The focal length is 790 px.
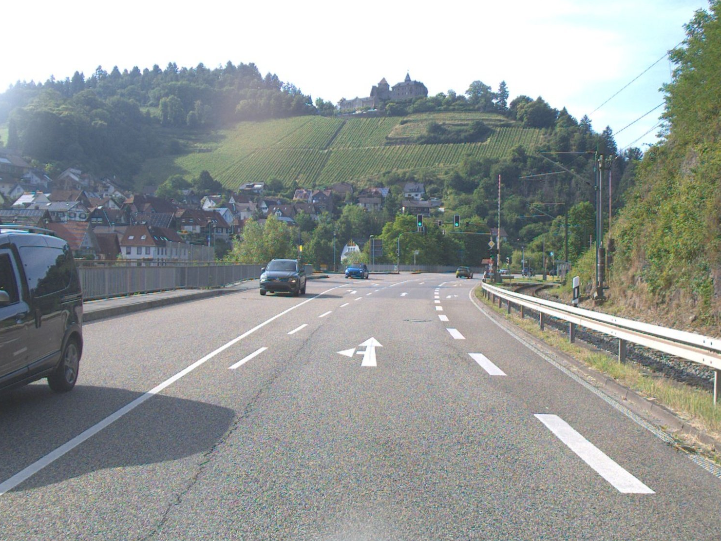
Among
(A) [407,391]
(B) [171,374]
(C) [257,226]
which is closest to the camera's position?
(A) [407,391]

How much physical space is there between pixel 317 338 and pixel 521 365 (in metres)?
5.67

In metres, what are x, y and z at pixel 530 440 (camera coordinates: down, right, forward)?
(1.49, 1.56, 7.19)

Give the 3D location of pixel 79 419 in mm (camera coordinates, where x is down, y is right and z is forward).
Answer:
(1400, -2771, 7850)

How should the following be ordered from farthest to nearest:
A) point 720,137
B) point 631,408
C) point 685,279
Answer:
point 720,137
point 685,279
point 631,408

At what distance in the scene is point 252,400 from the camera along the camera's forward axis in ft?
29.4

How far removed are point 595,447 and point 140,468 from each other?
3883 mm

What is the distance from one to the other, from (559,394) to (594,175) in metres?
31.6

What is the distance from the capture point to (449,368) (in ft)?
40.0

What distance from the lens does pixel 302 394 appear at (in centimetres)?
961

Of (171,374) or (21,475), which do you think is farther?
(171,374)

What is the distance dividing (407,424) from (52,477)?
11.1ft

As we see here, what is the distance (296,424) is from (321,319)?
49.0 feet

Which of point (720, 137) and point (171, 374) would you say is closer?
point (171, 374)

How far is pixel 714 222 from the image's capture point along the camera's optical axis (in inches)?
977

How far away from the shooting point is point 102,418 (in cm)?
791

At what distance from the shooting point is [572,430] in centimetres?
771

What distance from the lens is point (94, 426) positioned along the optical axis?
7.56 m

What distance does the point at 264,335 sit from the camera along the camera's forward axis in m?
17.3

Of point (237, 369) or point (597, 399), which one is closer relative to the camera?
point (597, 399)

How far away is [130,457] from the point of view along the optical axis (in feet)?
20.5

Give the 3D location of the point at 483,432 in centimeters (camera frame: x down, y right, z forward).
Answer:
(148, 118, 751)

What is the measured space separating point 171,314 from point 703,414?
60.1ft
